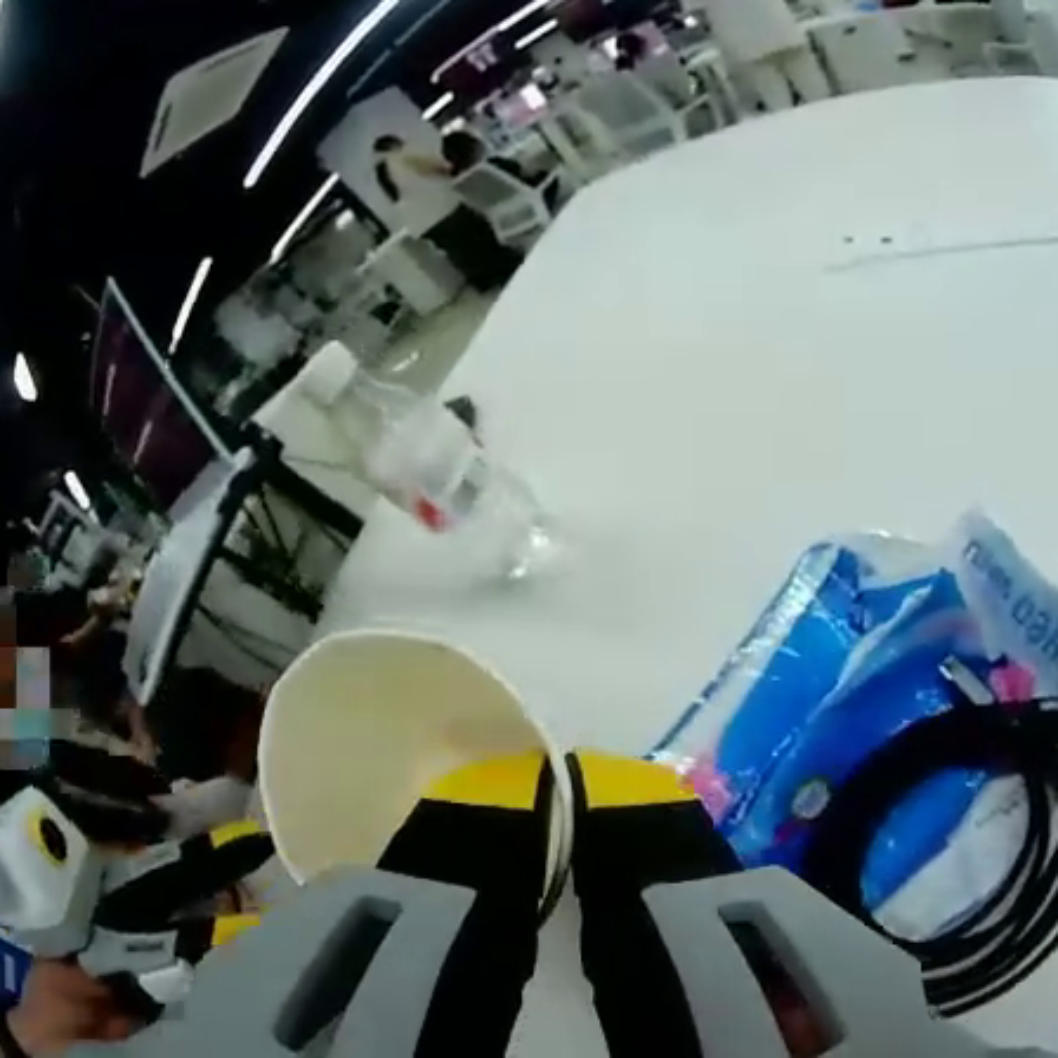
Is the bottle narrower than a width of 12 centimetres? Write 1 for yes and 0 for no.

1

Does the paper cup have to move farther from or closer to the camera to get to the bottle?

farther

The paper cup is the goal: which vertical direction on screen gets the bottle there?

down

